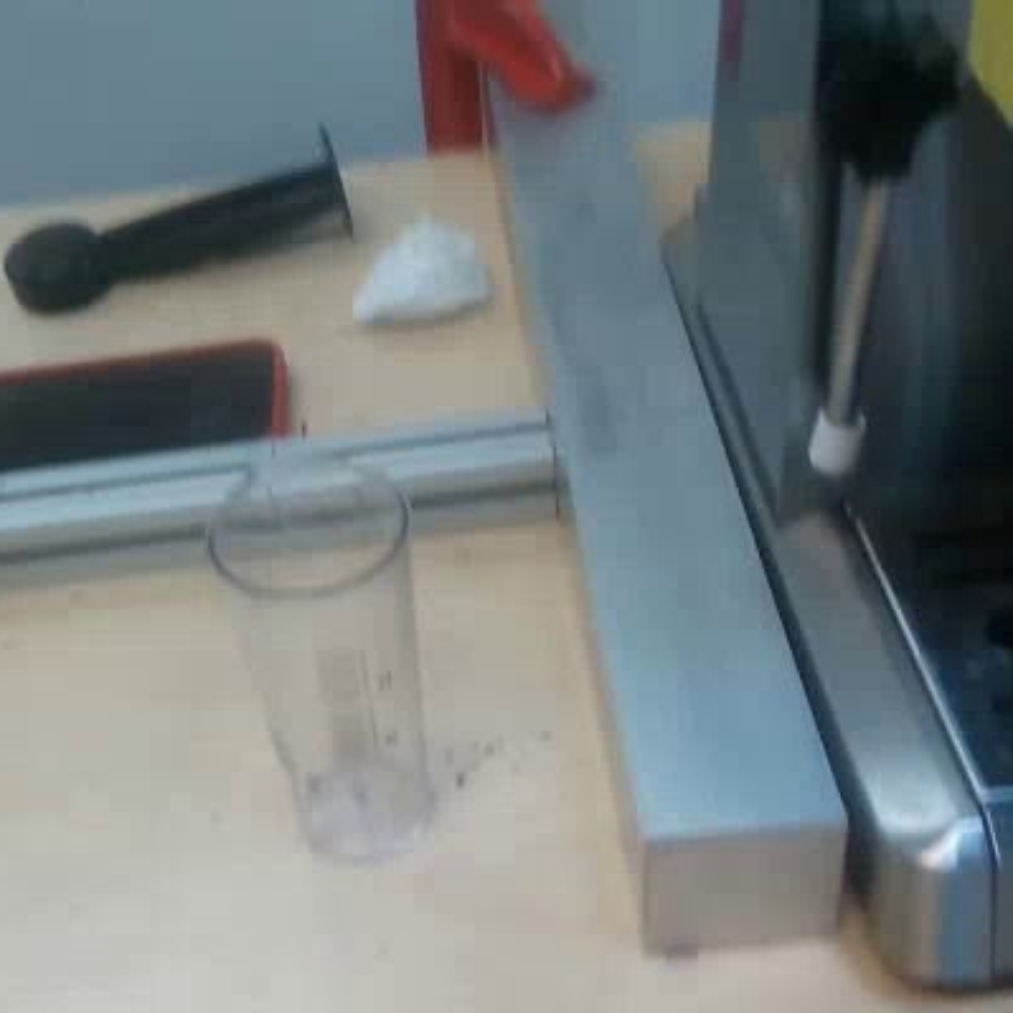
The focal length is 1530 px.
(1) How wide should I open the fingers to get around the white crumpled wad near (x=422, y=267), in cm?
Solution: 5 centimeters
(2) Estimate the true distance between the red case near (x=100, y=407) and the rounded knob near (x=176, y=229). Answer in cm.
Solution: 13 centimeters
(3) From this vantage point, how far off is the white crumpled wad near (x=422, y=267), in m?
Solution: 0.65 meters
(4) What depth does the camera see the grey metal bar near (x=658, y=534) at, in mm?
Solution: 462 millimeters
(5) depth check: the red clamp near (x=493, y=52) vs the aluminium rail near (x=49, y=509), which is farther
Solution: The red clamp
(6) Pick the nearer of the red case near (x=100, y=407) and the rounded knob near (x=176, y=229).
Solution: The red case
